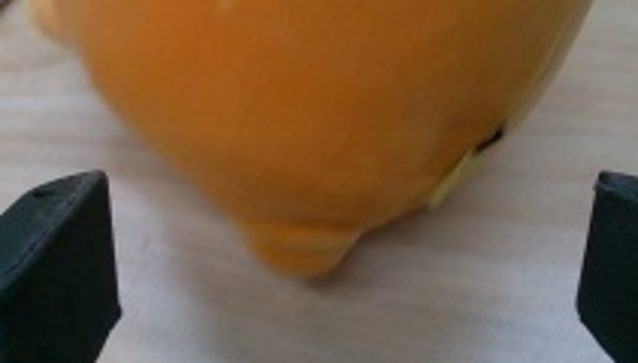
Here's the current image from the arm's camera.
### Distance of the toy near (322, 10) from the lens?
100 mm

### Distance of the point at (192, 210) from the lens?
177 mm

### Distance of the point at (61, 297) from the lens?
79 mm

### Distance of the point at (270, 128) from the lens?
114 mm

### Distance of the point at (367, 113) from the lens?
109 mm

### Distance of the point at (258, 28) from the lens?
104 mm

